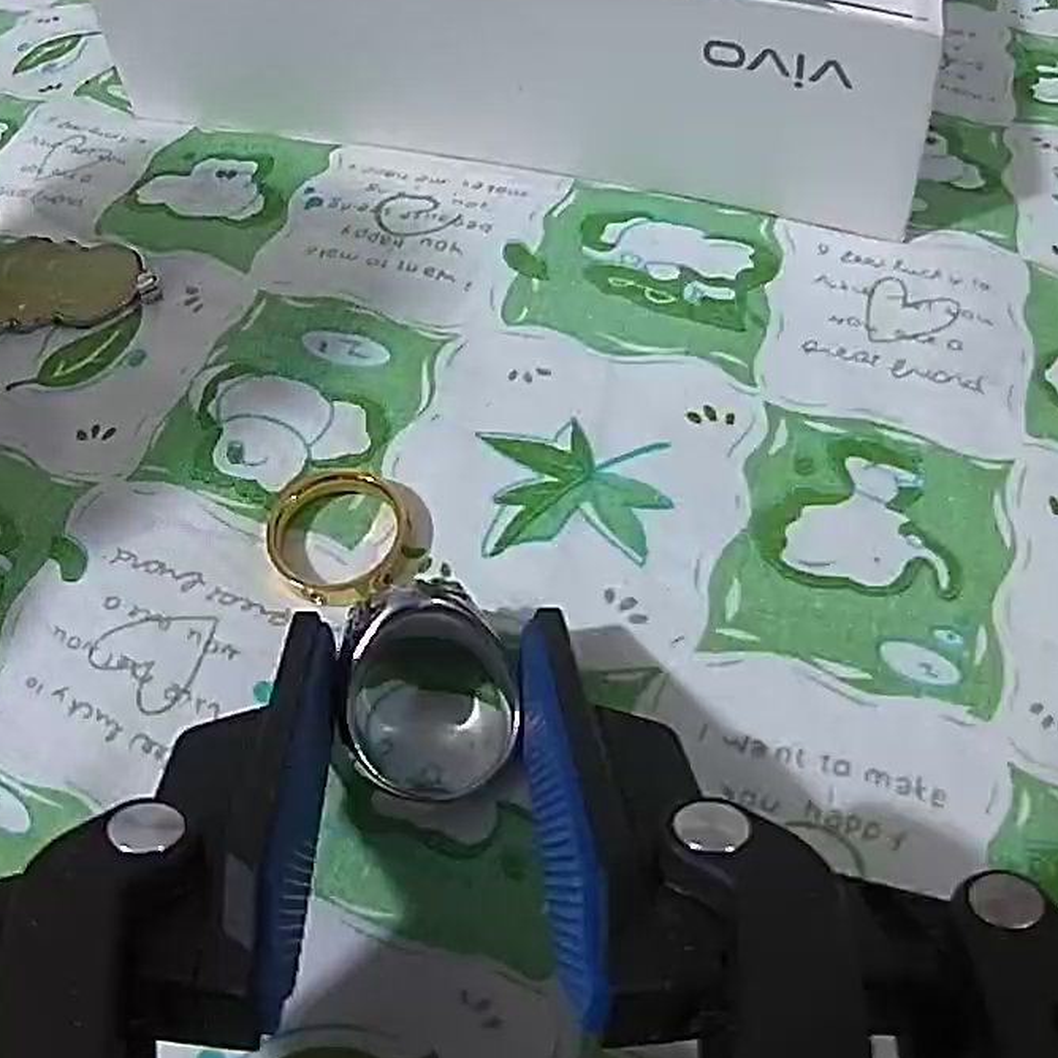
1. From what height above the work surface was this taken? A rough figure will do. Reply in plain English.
The lens's height over the work surface is 12 cm.
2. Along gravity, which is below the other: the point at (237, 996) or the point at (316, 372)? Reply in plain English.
Of the point at (237, 996) and the point at (316, 372), the point at (316, 372) is lower.
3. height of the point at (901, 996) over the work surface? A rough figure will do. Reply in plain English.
Measured up from the work surface, the point at (901, 996) is at 4 cm.
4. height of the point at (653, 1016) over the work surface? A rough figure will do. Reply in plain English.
The point at (653, 1016) is 4 cm above the work surface.
